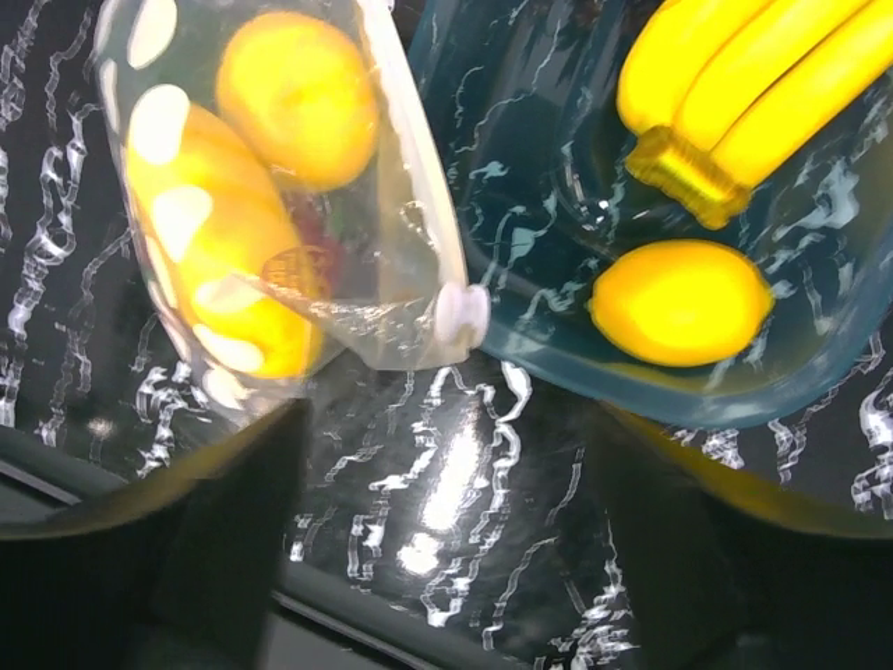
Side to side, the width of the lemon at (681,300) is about 67 millimetres.
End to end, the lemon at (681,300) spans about 95 millimetres.
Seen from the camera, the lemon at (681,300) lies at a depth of 275 millimetres.
